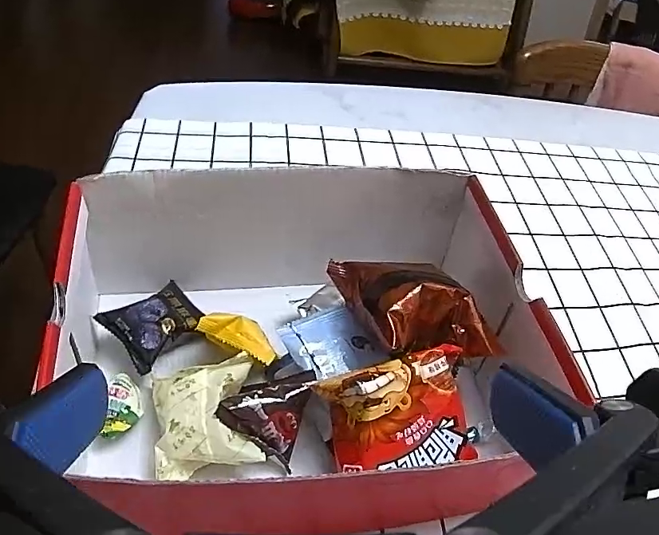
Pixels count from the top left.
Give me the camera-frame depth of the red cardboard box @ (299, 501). 25.7 cm
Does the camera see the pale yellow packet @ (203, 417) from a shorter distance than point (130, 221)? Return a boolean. true
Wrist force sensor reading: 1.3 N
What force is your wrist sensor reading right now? 1.3 N
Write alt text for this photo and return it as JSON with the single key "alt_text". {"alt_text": "An open box of assorted wrapped snacks on a table with a checked cloth, seen between two gripper fingers."}
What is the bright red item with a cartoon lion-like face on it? A snack packet
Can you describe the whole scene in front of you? I see an open cardboard box, white inside with red outside, holding a mix of wrapped snacks in different colours. It sits on a table partly covered by a white cloth with a black grid, and my blue-padded gripper fingers show at either side. Behind the table are a dark floor and some furniture, including a wooden chair back with pink fabric on it.
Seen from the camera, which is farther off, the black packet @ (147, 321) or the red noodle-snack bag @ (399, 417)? the black packet
